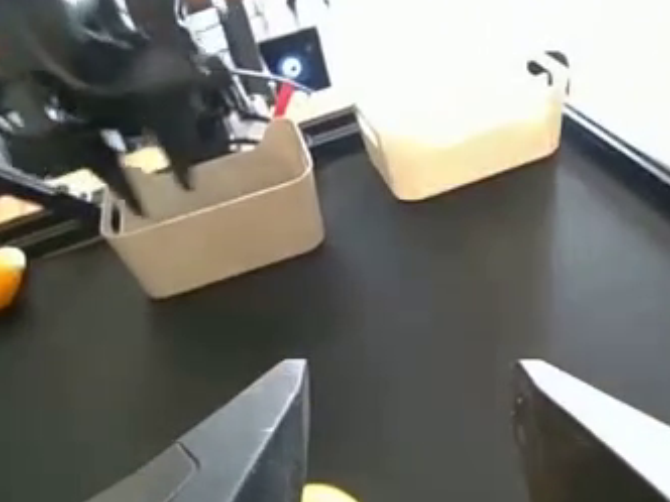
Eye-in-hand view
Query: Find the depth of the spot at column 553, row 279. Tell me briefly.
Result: It's roughly 518 millimeters from the lens.
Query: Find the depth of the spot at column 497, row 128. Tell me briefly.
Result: It's roughly 623 millimeters from the lens.
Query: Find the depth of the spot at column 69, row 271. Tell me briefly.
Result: It's roughly 696 millimeters from the lens.
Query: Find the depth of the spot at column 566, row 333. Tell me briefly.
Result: It's roughly 468 millimeters from the lens.
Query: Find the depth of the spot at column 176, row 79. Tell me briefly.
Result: It's roughly 486 millimeters from the lens.
